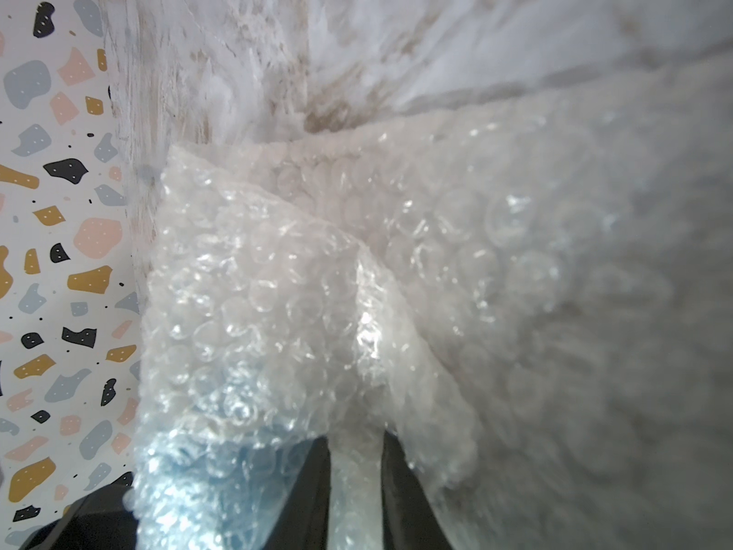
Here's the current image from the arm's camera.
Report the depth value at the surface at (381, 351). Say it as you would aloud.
nine centimetres

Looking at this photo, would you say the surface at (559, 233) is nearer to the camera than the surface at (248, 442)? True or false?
true

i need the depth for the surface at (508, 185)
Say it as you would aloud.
six centimetres

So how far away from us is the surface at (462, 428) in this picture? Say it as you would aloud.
eight centimetres

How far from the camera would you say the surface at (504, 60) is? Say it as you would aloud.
six centimetres

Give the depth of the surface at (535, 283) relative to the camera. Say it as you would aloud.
six centimetres

